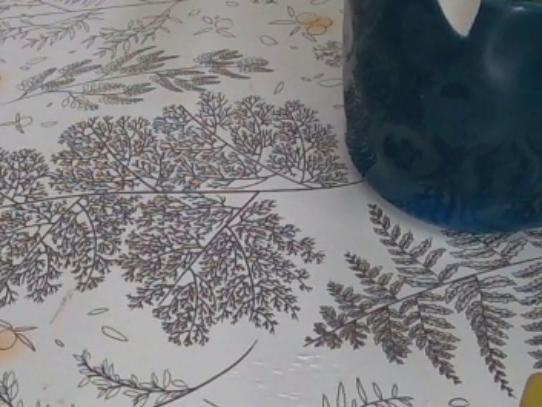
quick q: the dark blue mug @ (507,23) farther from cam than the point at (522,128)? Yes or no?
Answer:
no
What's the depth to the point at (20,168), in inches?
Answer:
8.5 in
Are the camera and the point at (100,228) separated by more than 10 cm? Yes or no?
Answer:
yes
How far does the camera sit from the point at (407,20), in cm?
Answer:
14.2 cm
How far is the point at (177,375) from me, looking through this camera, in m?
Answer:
0.165 m
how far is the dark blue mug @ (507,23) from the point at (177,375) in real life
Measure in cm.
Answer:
11.9 cm
